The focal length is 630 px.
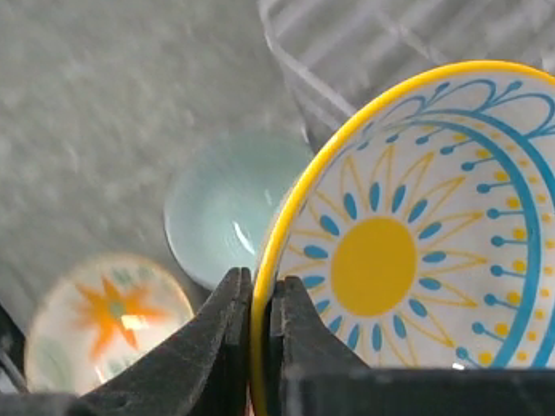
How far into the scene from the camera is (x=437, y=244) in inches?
7.22

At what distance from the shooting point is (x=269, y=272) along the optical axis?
0.407 feet

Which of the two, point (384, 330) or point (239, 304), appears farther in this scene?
point (384, 330)

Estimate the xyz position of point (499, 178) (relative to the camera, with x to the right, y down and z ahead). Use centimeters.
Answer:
(6.4, -0.8, 17.9)

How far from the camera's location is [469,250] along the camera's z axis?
0.186 meters

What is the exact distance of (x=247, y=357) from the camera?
0.304ft

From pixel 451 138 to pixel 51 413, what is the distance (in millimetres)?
152

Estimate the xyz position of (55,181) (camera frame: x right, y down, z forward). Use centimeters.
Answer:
(-18.6, -2.2, 53.0)

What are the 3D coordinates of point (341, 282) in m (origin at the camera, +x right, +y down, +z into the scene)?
(0.018, 0.021, 0.174)

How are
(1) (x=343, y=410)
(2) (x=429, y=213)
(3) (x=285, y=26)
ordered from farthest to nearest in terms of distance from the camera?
(3) (x=285, y=26)
(2) (x=429, y=213)
(1) (x=343, y=410)

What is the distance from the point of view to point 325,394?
35 millimetres

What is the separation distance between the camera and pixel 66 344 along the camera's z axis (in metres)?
0.442

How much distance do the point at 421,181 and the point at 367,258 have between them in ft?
0.086

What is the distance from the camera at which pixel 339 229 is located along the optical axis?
0.169m

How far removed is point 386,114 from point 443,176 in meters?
0.039

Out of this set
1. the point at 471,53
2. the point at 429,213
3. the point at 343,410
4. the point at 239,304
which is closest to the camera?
the point at 343,410

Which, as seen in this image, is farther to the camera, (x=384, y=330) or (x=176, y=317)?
(x=176, y=317)

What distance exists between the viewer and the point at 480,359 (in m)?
0.186

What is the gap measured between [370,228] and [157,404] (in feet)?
0.359

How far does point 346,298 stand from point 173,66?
40.5cm

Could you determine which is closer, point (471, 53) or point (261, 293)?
point (261, 293)

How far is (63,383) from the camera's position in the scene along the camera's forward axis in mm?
430

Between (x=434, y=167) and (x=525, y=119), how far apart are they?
0.088 feet
